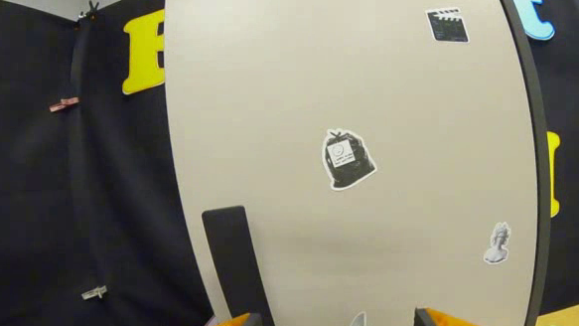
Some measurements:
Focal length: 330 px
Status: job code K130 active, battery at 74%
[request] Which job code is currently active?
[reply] Job code K130
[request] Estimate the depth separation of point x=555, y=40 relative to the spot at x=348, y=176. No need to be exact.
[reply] ~15 inches
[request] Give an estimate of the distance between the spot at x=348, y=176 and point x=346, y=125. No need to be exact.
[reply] ~2 inches
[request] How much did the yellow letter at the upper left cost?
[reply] I can't tell its price from the photo.
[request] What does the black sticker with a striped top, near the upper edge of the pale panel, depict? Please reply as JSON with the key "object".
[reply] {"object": "film clapperboard"}
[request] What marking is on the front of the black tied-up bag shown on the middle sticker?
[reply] It has a white square label with a round design and some small dark marks on it.
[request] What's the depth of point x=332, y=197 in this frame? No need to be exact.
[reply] ~10 inches
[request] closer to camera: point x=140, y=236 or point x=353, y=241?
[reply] Point x=353, y=241
